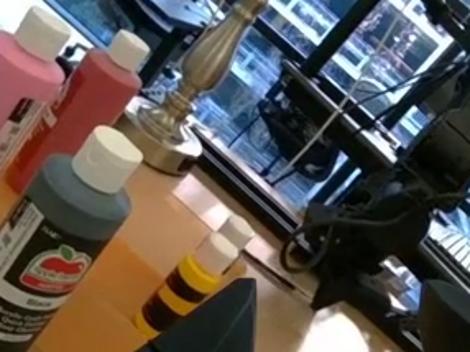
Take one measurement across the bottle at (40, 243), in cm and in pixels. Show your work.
Real span ≈ 4.5 cm
Edge pixels: (7, 219), (83, 274)
Span in pixels = √((83 - 7)² + (274 - 219)²) = 94 px
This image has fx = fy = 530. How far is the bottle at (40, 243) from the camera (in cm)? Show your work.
Distance = focal length × real span / span in pixels = 530 × 4.5 / 94 = 25.4 cm
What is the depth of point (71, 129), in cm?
43.6
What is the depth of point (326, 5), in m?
3.424
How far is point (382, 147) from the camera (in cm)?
127.0
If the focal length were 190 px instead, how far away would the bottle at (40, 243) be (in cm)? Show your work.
Distance = focal length × real span / span in pixels = 190 × 4.5 / 94 = 9.1 cm
